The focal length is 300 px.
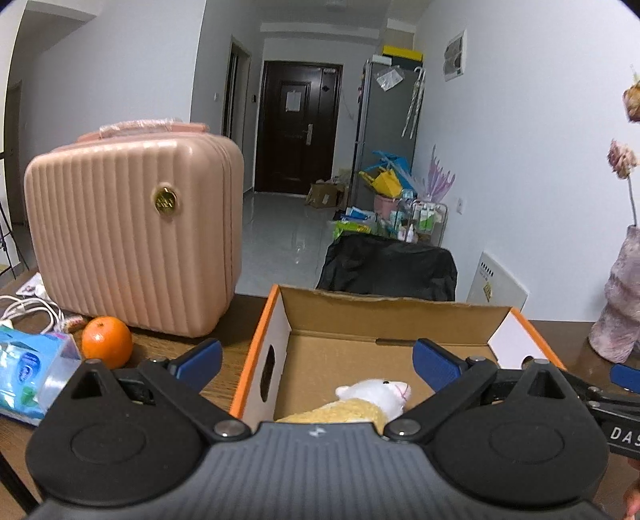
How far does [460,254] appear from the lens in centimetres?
154.8

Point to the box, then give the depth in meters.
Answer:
(260, 340), 0.254 meters

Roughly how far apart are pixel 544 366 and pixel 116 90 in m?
3.121

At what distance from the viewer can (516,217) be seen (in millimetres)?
1032

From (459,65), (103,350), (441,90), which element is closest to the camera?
(103,350)

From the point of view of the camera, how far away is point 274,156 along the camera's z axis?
4.310 metres

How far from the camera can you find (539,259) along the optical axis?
2.846 ft

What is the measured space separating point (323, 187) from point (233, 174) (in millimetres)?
3766

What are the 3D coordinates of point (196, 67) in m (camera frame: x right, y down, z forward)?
(-1.015, -1.663, 1.928)

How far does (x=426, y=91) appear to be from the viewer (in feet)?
7.240

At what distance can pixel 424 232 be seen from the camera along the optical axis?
1.718 metres

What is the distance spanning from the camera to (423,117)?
91.86 inches

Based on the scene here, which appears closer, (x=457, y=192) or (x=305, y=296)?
(x=305, y=296)

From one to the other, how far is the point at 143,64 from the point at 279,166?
8.954 ft

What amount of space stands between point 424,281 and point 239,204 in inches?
33.76

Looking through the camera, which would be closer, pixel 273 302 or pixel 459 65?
pixel 273 302

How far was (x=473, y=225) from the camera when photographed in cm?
142.4

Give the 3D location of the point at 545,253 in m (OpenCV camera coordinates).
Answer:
(0.802, -0.049, 0.832)
